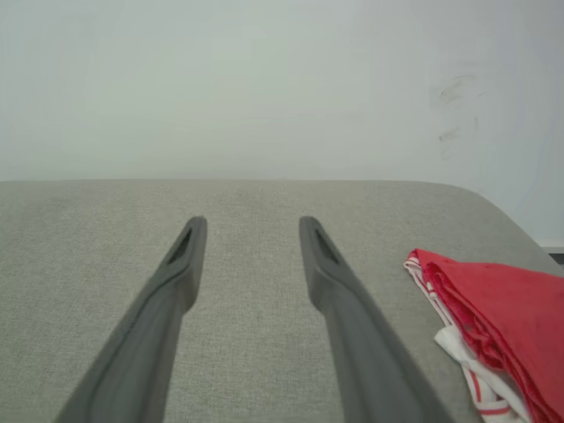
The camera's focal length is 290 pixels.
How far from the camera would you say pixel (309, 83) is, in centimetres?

59.4 cm, roughly.

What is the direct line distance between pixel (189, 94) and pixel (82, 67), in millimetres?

It comes to 239 mm.

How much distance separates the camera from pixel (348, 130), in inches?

25.5 in.

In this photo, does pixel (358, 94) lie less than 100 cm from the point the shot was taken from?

Yes.

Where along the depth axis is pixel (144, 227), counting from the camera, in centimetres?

37.3 cm from the camera.

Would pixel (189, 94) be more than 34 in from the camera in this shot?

No.

